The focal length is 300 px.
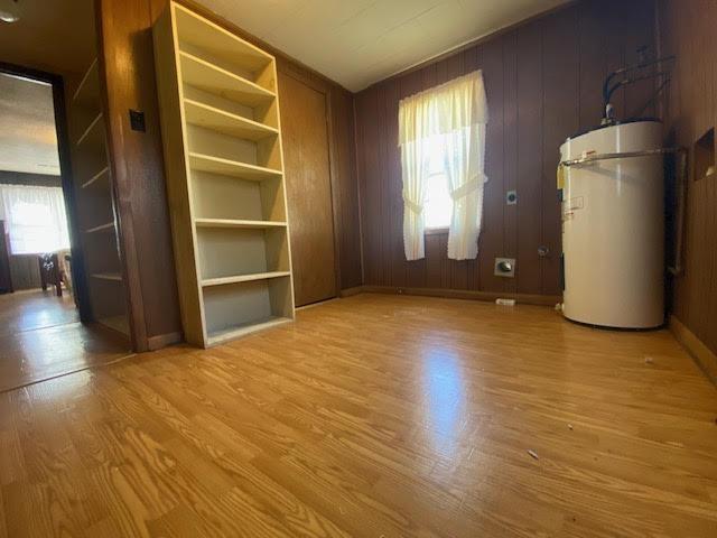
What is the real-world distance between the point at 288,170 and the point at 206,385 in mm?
1967

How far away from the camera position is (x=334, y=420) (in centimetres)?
90

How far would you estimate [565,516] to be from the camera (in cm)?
55

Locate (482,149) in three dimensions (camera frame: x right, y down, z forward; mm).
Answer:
(1031, -994, 2467)

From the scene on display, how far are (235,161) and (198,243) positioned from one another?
59 centimetres

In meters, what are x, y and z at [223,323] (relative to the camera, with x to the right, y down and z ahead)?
(-0.92, 0.37, 2.02)

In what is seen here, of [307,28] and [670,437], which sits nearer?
[670,437]

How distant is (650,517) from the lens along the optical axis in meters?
0.54

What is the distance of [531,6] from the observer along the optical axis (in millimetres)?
2129

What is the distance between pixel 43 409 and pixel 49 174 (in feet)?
25.4

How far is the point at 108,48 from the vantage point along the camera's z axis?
62.1 inches

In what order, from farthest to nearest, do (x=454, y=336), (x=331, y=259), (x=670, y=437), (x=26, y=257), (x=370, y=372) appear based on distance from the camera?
(x=26, y=257) > (x=331, y=259) > (x=454, y=336) > (x=370, y=372) > (x=670, y=437)

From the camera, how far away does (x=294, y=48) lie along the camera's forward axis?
2564 millimetres

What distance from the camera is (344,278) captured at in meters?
3.19

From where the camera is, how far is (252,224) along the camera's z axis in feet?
6.43

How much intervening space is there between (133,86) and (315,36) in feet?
4.81

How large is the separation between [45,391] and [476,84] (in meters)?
3.29

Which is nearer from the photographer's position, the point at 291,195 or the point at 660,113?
the point at 660,113

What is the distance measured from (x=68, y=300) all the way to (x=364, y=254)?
13.1 ft

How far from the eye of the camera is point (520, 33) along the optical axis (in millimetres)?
2289

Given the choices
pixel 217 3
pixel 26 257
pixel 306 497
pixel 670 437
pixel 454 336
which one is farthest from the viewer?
pixel 26 257

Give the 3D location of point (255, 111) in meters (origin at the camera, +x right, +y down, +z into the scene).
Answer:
(-0.77, -1.18, 2.21)

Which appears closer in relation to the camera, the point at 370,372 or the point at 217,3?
the point at 370,372
